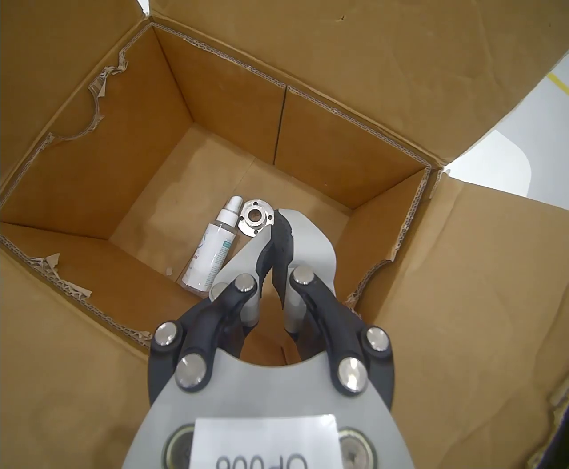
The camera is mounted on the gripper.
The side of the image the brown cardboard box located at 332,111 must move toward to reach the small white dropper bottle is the left.
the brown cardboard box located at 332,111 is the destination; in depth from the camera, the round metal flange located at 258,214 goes closer
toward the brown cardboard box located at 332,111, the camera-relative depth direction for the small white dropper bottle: closer
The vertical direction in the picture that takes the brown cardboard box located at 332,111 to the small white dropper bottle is down.
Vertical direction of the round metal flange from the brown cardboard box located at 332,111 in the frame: down
